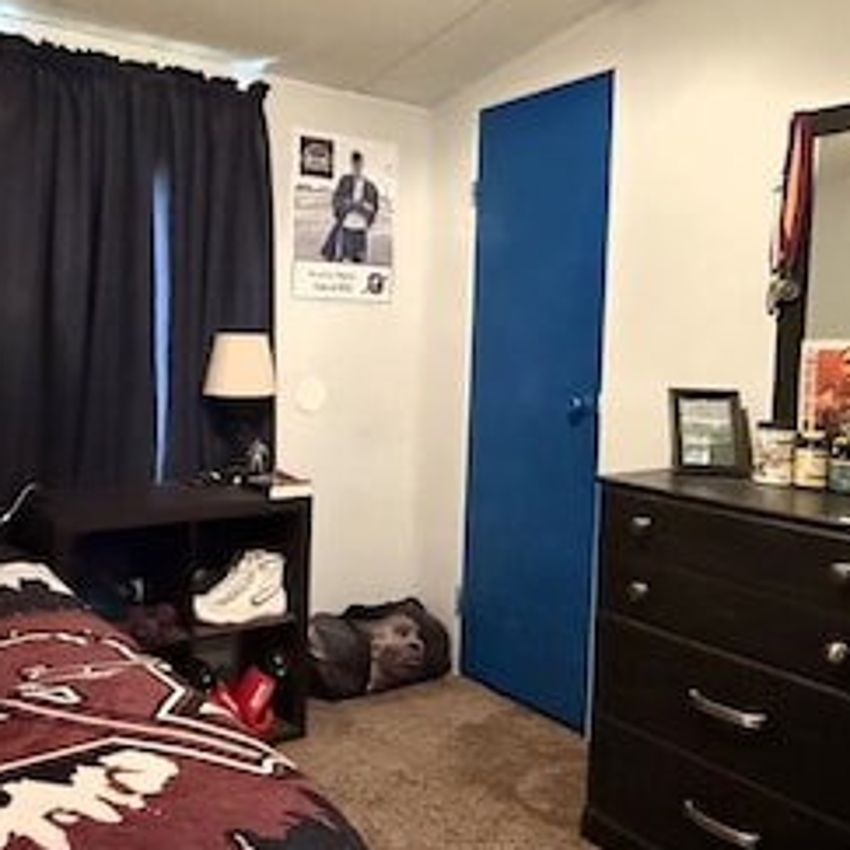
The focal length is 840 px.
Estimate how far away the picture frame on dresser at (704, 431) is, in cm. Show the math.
Opposite edges: (709, 388), (709, 475)
Real size ≈ 23.1 cm
Size in pixels = 475 - 388 = 87 px
Distance = focal length × real size / size in pixels = 840 × 23.1 / 87 = 223.0 cm
